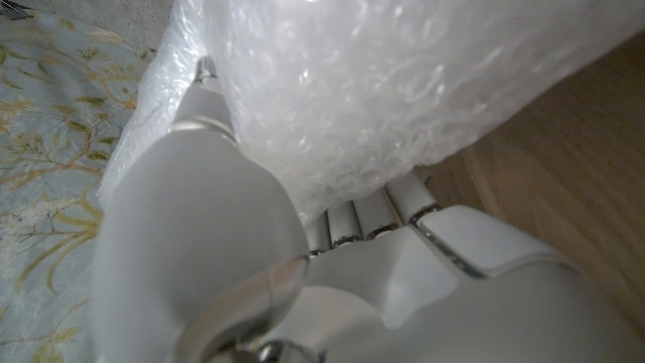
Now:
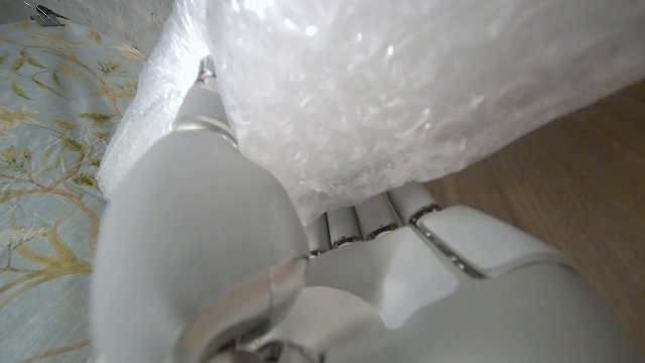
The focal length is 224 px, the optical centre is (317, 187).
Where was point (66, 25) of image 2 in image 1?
[34, 16]
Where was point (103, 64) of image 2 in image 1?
[82, 50]
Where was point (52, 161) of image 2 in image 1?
[63, 142]
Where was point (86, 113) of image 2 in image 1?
[81, 97]
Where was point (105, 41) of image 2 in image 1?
[78, 28]
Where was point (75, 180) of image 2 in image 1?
[89, 156]
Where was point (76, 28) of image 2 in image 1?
[45, 18]
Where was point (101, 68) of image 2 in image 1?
[82, 54]
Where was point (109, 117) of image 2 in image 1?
[103, 99]
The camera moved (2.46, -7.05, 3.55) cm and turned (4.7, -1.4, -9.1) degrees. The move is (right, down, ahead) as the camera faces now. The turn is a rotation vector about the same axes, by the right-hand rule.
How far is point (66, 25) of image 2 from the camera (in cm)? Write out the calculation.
In image 1: (34, 16)
Lens distortion: small, but non-square pixels can throw off triangulation
Estimated depth ≈ 61.4 cm
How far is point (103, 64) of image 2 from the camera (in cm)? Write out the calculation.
In image 1: (82, 50)
Lens distortion: small, but non-square pixels can throw off triangulation
Estimated depth ≈ 59.4 cm
